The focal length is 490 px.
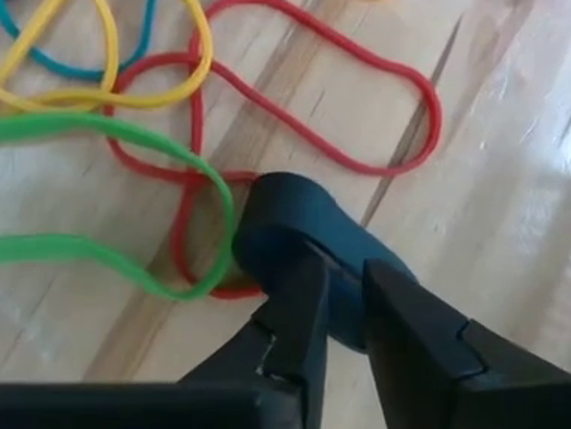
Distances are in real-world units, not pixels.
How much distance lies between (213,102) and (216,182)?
0.065ft

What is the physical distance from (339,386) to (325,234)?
0.049 meters

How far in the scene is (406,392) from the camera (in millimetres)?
79

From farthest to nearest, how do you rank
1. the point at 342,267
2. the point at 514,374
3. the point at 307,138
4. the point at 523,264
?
1. the point at 523,264
2. the point at 307,138
3. the point at 342,267
4. the point at 514,374

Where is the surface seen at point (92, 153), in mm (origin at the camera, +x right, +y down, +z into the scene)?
(-42, -13, 108)

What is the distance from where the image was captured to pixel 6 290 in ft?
0.335

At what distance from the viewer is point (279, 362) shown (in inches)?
2.46

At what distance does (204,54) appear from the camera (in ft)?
0.360

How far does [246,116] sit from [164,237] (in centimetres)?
3.5

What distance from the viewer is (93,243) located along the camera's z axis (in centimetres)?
10.8

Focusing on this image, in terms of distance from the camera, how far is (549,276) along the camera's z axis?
159 millimetres

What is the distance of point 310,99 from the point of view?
12.8 centimetres

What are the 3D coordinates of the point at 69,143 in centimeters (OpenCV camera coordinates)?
(-4.6, -1.5, 10.6)

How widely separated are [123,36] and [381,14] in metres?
0.070

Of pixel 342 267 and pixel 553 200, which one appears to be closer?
pixel 342 267

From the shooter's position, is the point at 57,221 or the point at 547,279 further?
the point at 547,279

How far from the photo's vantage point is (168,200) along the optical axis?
11.4cm

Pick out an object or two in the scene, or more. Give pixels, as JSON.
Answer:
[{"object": "red rubber band", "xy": [312, 84]}, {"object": "green rubber band", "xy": [11, 191]}]
